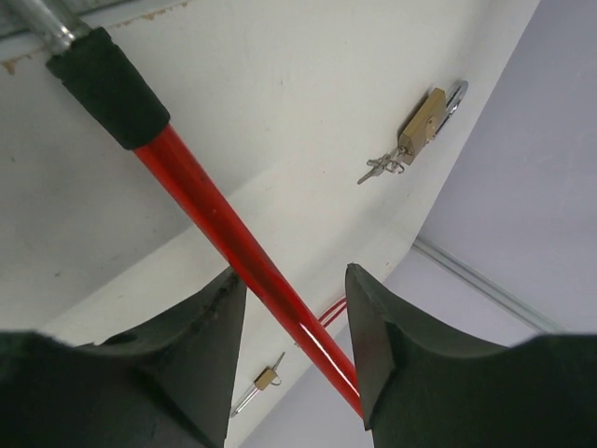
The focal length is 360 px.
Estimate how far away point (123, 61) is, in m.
0.085
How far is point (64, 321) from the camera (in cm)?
14.2
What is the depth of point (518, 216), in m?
0.725
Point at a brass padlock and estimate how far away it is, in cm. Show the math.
Location: (422, 128)
Edge pixels: (403, 154), (445, 97)
Apparent span = √((445 - 403)² + (154 - 97)²) = 71 px
Real span ≈ 6.0 cm
Depth = focal length · real span / apparent span = 360 · 6.0 / 71 = 30.4 cm
